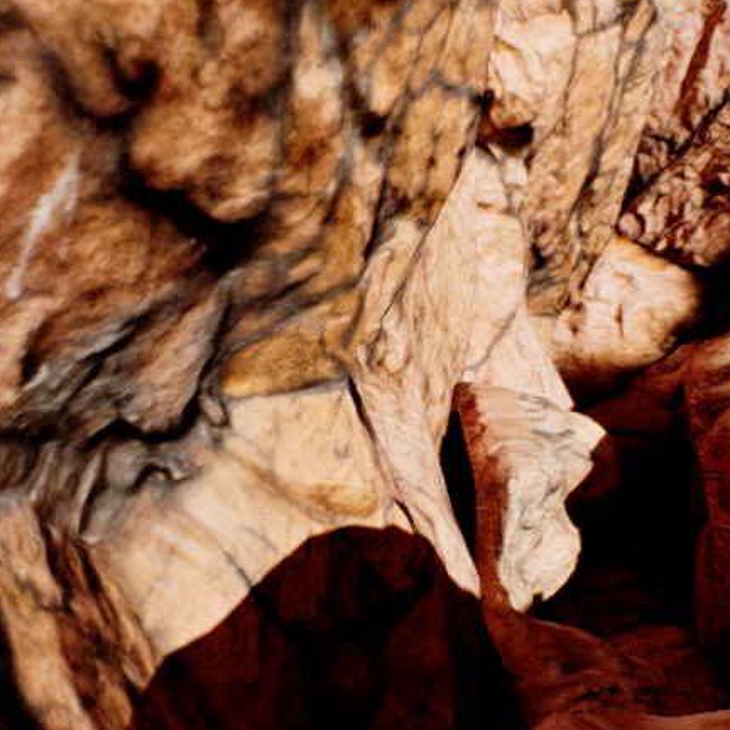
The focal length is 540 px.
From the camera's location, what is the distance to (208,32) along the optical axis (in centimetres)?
506

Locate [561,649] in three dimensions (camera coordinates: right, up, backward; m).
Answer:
(4.51, -6.52, -11.88)

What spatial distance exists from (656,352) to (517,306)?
1589 centimetres

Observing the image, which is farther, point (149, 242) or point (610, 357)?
point (610, 357)

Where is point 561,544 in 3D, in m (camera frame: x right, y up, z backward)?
(6.57, -6.02, -17.46)

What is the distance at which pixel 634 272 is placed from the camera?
3445 centimetres

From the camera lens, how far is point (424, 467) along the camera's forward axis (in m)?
14.5

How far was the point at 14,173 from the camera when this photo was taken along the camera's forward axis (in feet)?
15.0

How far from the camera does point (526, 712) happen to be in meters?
11.3

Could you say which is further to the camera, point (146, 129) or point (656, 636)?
point (656, 636)

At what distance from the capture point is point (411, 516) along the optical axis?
39.0 ft

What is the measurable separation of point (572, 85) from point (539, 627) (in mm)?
22092

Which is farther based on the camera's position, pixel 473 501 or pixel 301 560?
pixel 473 501

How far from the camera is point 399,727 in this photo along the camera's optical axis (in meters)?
10.0

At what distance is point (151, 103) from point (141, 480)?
560cm

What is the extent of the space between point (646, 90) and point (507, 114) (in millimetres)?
11195

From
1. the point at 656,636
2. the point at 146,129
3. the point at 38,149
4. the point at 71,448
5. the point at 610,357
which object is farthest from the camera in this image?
the point at 610,357

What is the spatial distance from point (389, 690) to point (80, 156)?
33.6 feet

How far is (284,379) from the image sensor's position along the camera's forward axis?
32.8 feet

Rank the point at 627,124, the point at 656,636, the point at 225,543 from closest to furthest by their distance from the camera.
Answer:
the point at 225,543 → the point at 656,636 → the point at 627,124

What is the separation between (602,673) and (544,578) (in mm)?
5982

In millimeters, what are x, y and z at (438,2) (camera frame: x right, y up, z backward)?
(955, 4622, -7063)

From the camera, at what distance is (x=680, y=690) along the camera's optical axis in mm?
16817
